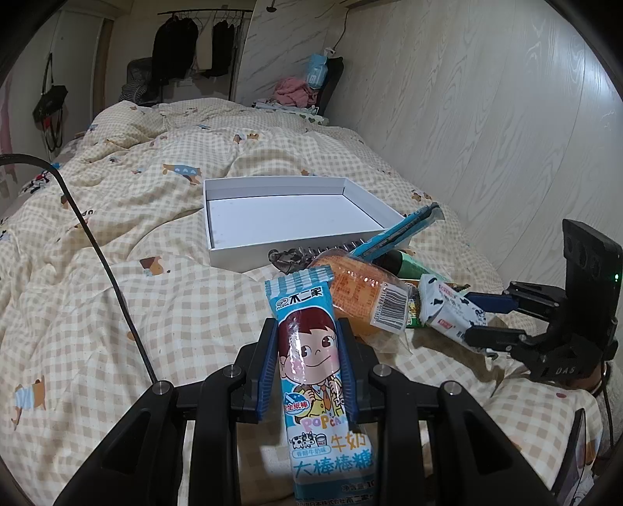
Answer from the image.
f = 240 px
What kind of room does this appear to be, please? It appears to be a bedroom.
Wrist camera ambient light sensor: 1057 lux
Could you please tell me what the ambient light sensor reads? The ambient light sensor reads 1057 lux.
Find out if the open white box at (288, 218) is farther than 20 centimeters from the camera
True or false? true
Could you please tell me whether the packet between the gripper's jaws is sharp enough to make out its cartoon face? Yes, it's clear enough
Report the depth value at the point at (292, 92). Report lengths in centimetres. Relative to the camera, the point at (292, 92) sits at a depth of 128.6 centimeters.
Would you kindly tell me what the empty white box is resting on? A checked quilt
